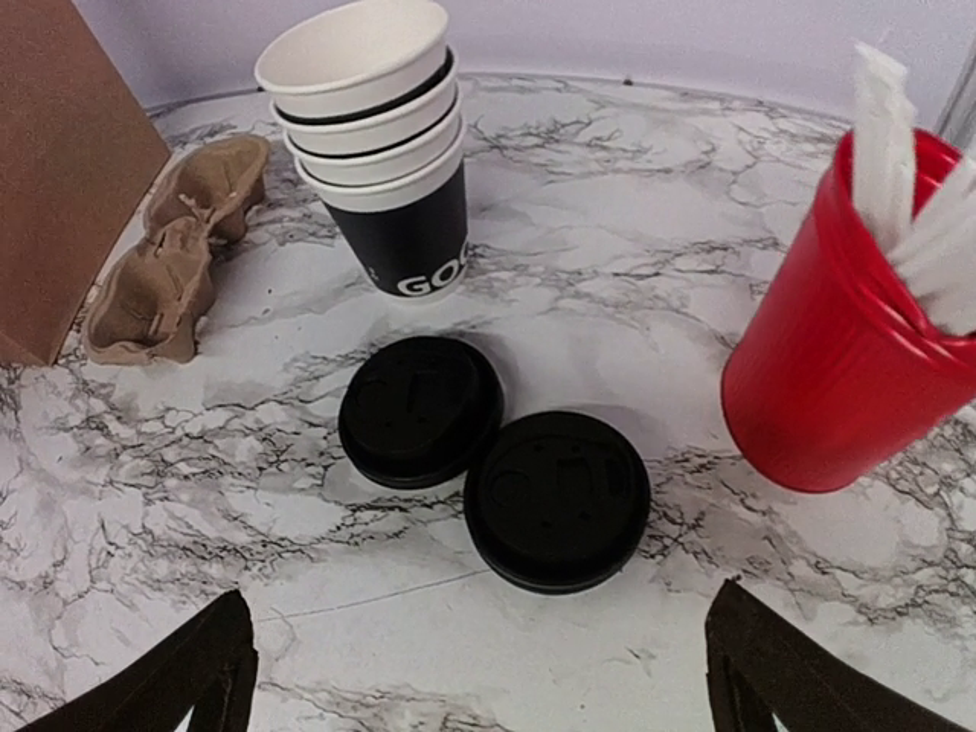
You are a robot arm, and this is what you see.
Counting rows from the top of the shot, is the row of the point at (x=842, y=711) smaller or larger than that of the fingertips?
Larger
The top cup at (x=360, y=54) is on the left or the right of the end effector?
Left
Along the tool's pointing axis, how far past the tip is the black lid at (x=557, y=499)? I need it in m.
Approx. 0.114 m
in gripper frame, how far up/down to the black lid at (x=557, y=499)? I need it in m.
0.065 m down
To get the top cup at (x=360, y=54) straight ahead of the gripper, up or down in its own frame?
Up
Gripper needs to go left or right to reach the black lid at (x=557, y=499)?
Right
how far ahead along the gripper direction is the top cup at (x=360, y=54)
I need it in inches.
Approx. 8.6 in
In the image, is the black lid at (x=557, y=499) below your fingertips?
No
